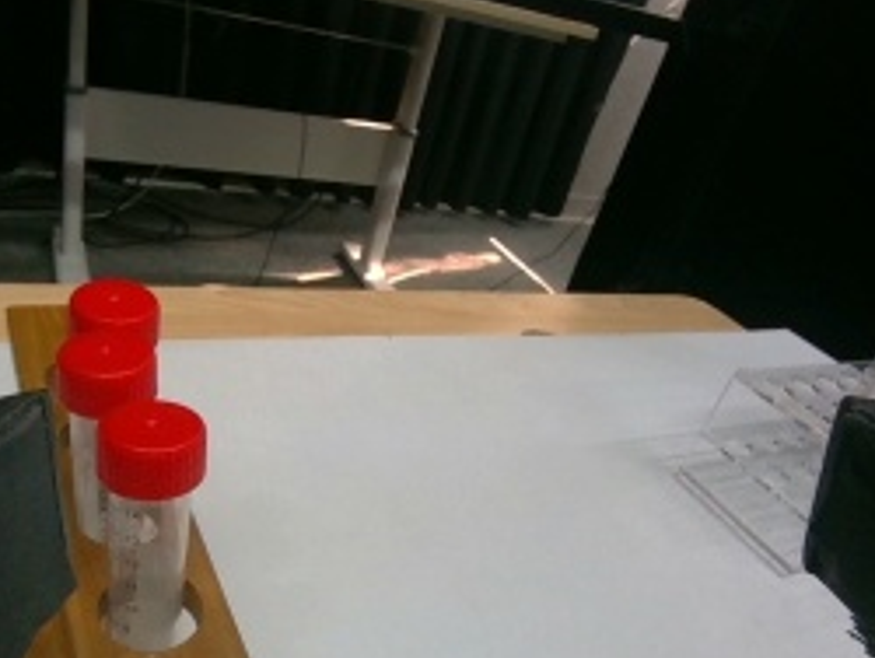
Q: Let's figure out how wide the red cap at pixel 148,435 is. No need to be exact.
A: 2 cm
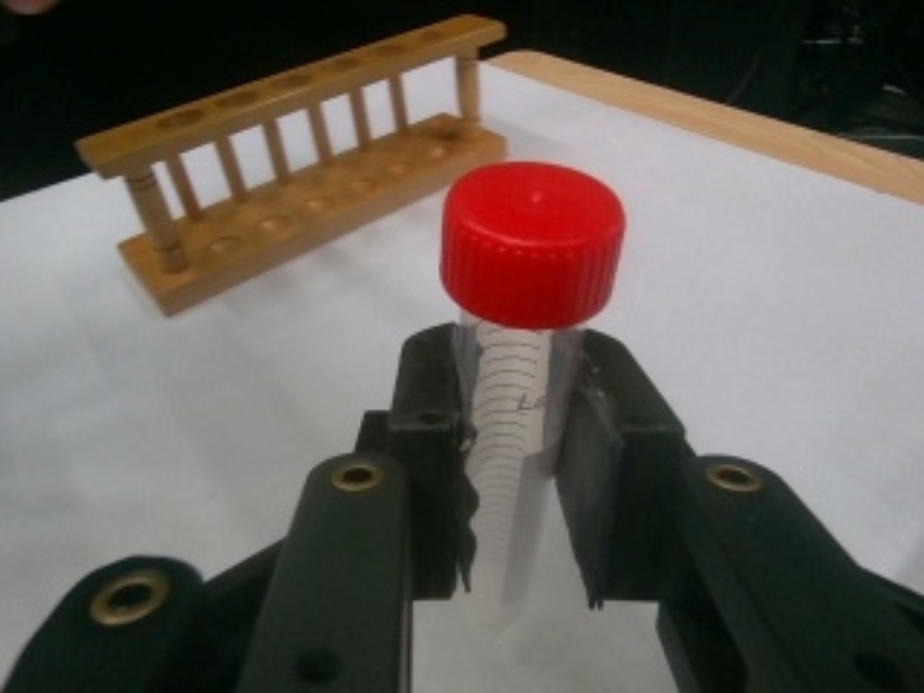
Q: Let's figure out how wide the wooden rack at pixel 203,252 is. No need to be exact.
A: 9 cm
